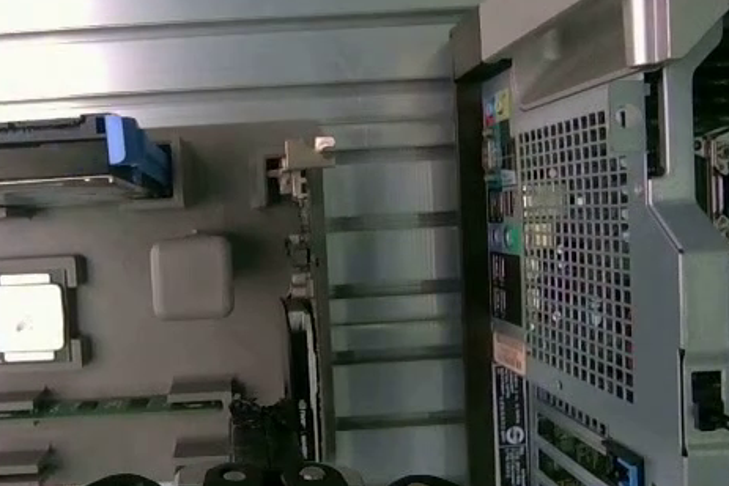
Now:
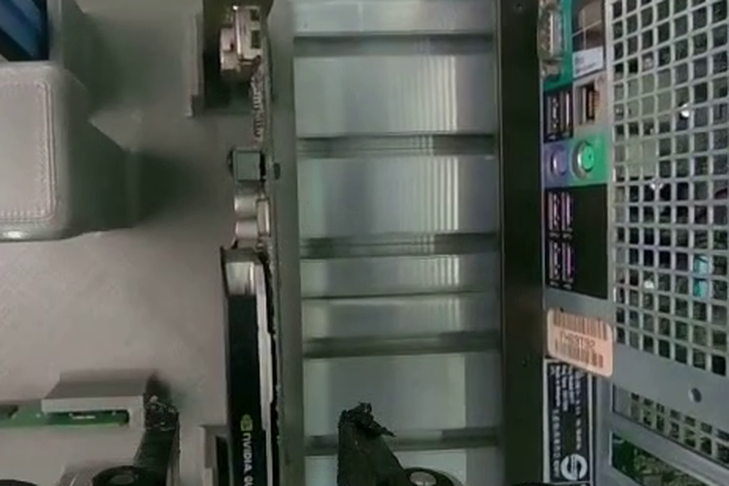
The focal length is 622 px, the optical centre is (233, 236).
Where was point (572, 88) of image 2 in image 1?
[502, 192]
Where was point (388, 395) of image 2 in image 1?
[390, 389]
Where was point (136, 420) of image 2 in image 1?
[227, 407]
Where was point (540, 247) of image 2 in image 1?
[489, 290]
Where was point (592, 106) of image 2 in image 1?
[511, 206]
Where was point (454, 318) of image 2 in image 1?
[434, 336]
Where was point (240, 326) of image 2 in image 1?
[297, 351]
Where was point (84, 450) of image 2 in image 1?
[192, 427]
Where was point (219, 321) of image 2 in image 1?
[277, 341]
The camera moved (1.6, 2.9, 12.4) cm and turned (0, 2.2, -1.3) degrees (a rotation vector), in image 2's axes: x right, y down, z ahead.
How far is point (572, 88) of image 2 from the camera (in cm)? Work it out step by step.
In image 1: (502, 192)
Lens distortion: small
With the camera's turn undone = (502, 192) rotated by (0, -2.2, 1.3) degrees = (475, 198)
Shift in y = 198 - 88 = 110 px
Pixels from centre = 198 - 236 = -38 px
Depth = (focal length * move down - pixels from centre * move ahead) / shift = (622 * 2.9 - (-38) * 12.4) / 110 = (1803.8 - (-471.2)) / 110 = 2275 / 110 = 20.7 cm
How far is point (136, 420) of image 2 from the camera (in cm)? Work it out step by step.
In image 1: (227, 407)
Lens distortion: small
With the camera's turn undone = (227, 407) rotated by (0, -2.2, 1.3) degrees = (199, 407)
Shift in x = 199 - 136 = 63 px
Pixels from centre = 199 - 233 = -34 px
Depth = (focal length * move right - pixels from centre * move ahead) / shift = (622 * 1.6 - (-34) * 12.4) / 63 = (995.2 - (-421.6)) / 63 = 1416.8 / 63 = 22.5 cm
